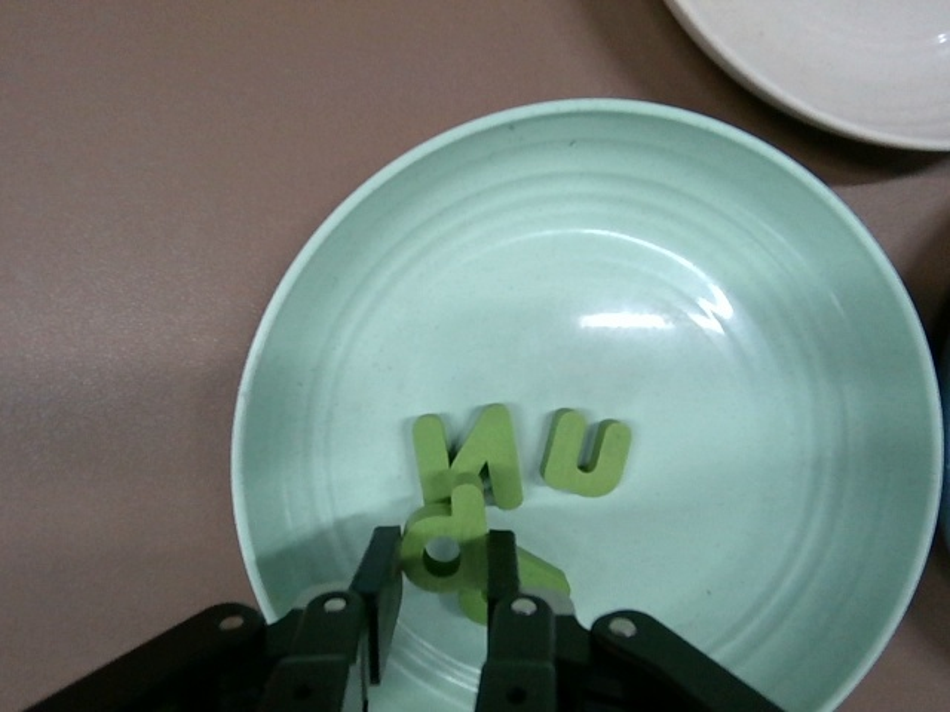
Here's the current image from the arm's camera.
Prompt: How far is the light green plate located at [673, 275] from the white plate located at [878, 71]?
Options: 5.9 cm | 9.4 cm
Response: 9.4 cm

